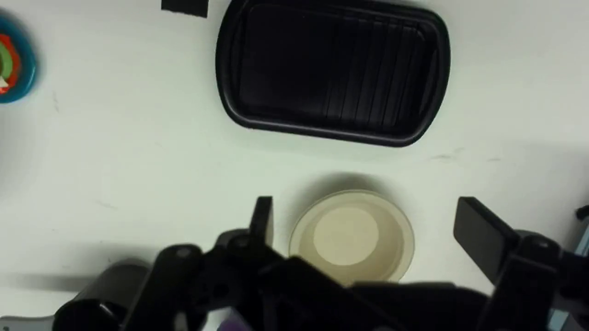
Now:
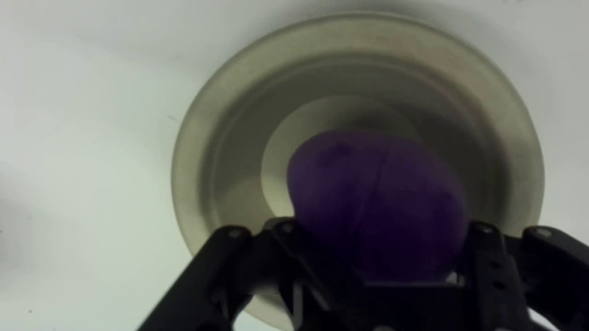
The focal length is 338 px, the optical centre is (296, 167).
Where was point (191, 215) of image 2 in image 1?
hidden
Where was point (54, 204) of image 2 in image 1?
hidden
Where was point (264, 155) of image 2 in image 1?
[315, 234]
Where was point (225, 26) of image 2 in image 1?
[298, 190]
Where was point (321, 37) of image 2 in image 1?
[338, 198]
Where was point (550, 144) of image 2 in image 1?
[421, 214]
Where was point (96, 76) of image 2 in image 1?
[246, 214]
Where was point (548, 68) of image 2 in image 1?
[413, 190]
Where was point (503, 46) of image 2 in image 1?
[396, 185]
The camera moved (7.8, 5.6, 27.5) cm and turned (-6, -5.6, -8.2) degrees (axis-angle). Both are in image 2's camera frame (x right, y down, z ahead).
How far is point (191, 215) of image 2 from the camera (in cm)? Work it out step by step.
Same point in image 1: hidden, so can't triangulate
Estimated depth ≈ 16.3 cm
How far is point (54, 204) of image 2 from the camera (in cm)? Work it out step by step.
Same point in image 1: hidden, so can't triangulate
Estimated depth ≈ 20.9 cm
